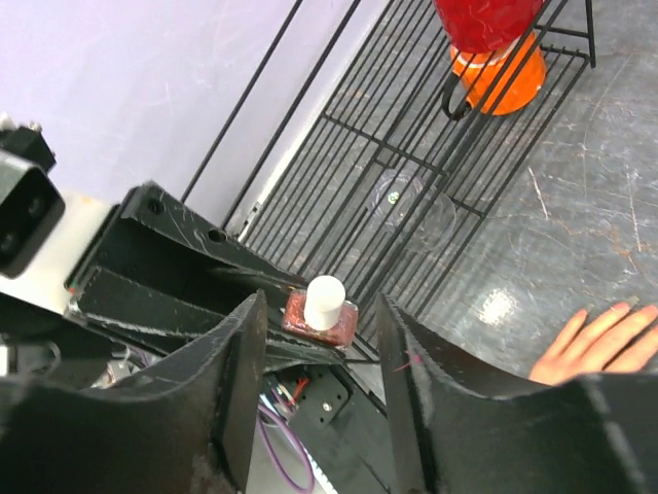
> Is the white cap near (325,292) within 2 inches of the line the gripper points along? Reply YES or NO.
YES
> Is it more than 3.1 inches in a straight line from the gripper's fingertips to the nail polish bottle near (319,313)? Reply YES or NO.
NO
